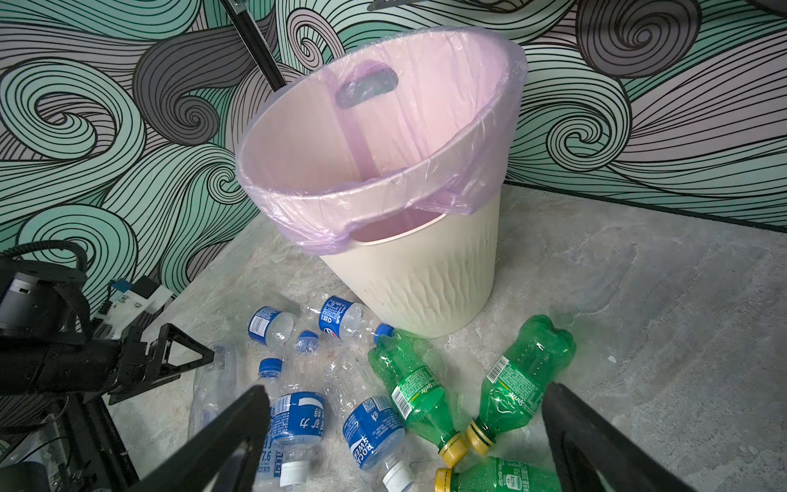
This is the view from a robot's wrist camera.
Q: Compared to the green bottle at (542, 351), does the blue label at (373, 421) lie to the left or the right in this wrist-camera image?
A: left
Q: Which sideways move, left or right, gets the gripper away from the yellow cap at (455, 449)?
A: left
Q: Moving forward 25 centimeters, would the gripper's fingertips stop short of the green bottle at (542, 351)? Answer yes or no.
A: no
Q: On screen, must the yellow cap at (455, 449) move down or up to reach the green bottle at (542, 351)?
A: up
